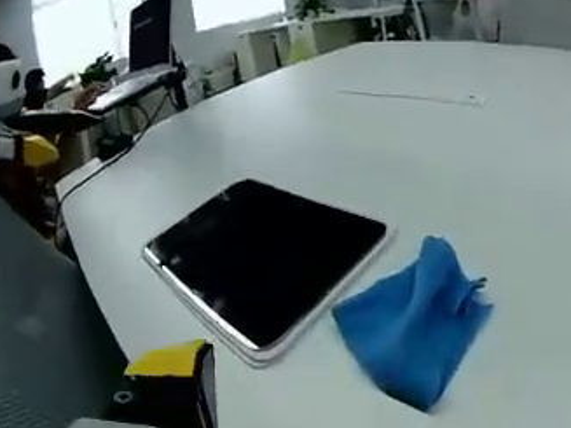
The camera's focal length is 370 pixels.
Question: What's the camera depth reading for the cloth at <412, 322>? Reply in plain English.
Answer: About 20.5 centimeters.

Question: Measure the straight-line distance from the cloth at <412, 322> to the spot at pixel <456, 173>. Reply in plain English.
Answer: Around 21.6 centimeters.

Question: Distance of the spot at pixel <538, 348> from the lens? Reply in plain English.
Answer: Around 17.0 centimeters.

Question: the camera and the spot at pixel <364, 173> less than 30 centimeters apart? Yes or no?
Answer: No.

